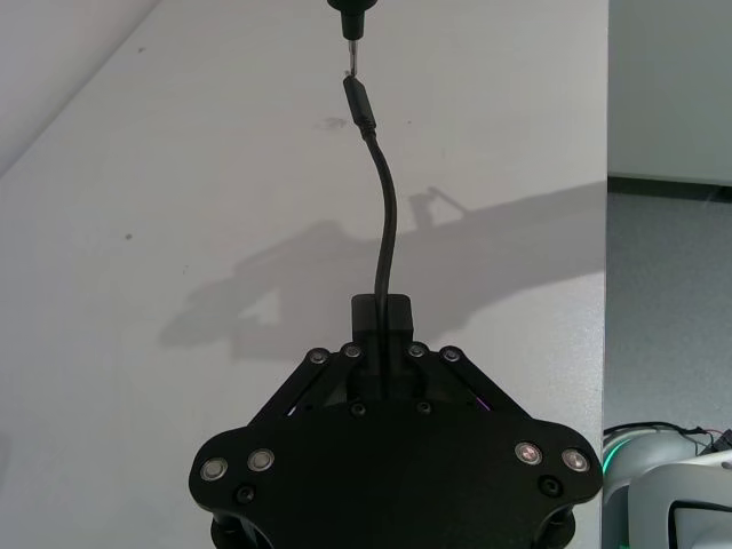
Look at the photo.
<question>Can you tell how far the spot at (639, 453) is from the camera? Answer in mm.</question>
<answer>~611mm</answer>
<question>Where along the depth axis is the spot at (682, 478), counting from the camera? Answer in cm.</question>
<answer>~50.1cm</answer>
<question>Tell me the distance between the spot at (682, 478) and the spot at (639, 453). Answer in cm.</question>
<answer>~11.3cm</answer>
